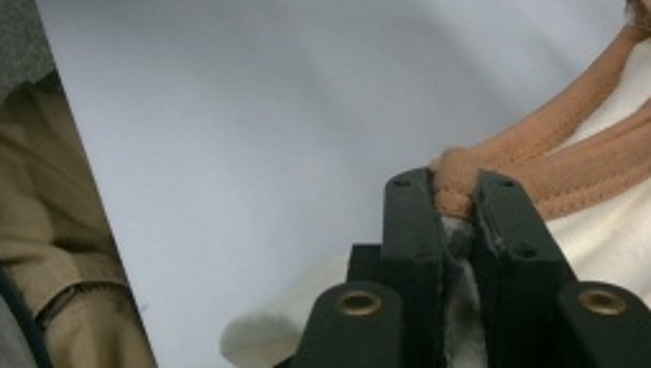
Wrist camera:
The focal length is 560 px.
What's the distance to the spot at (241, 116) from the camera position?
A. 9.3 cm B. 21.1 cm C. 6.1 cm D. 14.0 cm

B.

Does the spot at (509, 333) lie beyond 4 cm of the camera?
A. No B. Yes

B.

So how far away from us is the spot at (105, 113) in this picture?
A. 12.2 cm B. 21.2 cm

B.

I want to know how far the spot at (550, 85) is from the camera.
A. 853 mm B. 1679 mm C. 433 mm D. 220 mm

D.

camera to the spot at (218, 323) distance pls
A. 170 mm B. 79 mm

A.

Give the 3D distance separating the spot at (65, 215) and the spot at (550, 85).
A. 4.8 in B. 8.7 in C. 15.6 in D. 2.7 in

B.

